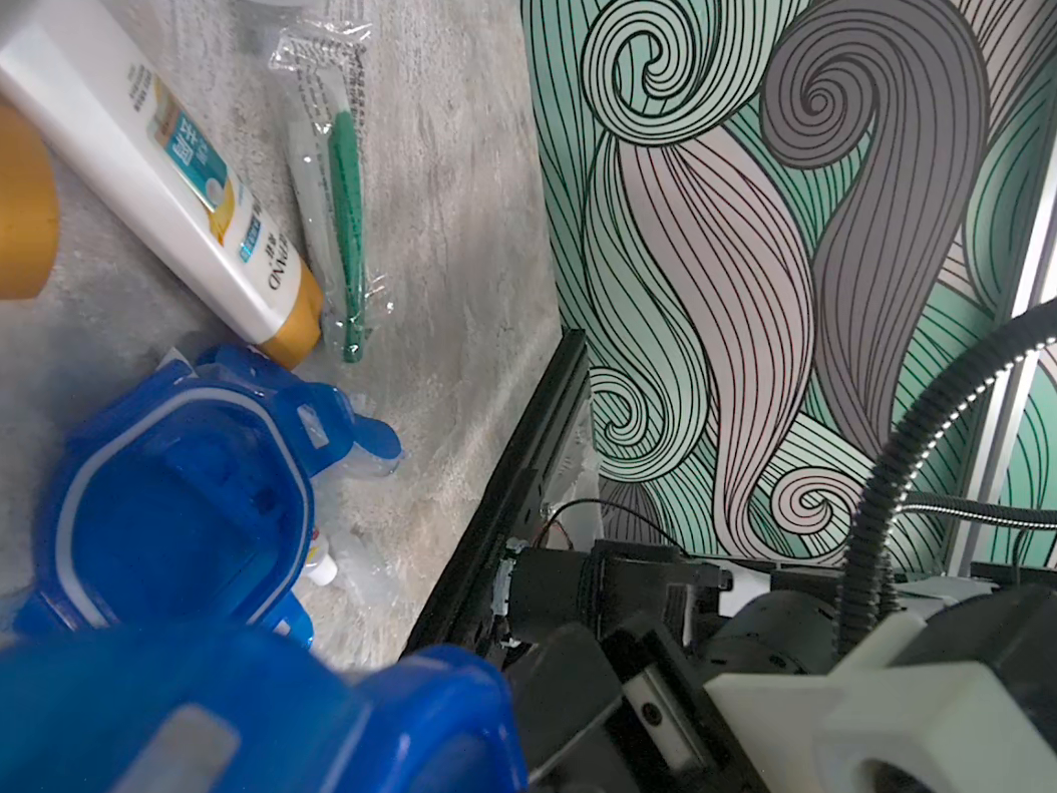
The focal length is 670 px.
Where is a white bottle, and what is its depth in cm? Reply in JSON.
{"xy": [36, 32], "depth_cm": 14.7}
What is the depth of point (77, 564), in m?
0.176
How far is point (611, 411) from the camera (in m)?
0.748
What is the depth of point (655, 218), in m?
0.637
